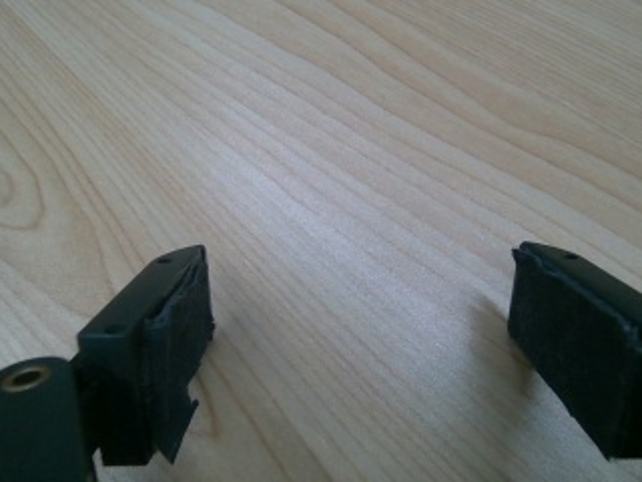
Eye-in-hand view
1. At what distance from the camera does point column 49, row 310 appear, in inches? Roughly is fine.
Approximately 4in.
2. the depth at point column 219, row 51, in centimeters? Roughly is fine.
Approximately 16cm.
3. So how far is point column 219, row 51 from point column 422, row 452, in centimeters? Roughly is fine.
Approximately 14cm.
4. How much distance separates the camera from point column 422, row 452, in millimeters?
Approximately 92mm.
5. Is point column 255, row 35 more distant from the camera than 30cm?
No.
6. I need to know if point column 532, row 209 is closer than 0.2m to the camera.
Yes.
